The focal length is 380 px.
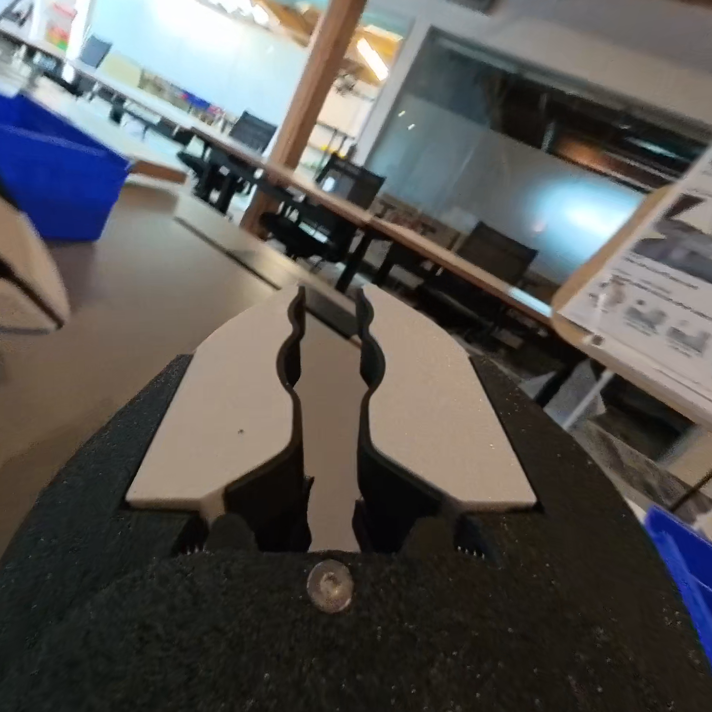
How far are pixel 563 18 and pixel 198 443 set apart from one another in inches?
175.26

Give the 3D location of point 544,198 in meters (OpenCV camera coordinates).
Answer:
(1.676, -1.448, 3.457)

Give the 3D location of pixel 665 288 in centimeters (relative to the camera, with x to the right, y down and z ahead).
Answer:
(33.7, -7.9, 44.4)

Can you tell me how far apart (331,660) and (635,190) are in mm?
4282

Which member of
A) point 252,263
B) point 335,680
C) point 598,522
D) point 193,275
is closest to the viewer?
point 335,680

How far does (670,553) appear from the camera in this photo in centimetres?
24.1

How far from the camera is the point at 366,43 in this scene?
12.607 ft

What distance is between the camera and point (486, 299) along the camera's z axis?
1800 mm

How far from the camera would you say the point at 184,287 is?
1.415ft

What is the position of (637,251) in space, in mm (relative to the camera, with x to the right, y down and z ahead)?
(328, -127, 466)

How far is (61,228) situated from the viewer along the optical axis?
1.207ft

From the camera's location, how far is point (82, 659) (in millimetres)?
44

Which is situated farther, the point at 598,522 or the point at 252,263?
the point at 252,263

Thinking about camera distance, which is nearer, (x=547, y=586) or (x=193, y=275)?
(x=547, y=586)

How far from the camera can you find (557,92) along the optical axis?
3292 millimetres

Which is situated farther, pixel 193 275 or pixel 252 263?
pixel 252 263

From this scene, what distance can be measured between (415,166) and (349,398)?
3956mm

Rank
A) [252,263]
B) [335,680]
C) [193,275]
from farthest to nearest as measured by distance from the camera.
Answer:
[252,263]
[193,275]
[335,680]

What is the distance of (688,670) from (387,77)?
4544mm

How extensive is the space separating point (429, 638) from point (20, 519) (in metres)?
0.21

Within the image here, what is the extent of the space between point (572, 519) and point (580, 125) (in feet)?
14.04

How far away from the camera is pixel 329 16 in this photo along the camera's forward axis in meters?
2.43

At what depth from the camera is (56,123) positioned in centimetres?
40.1
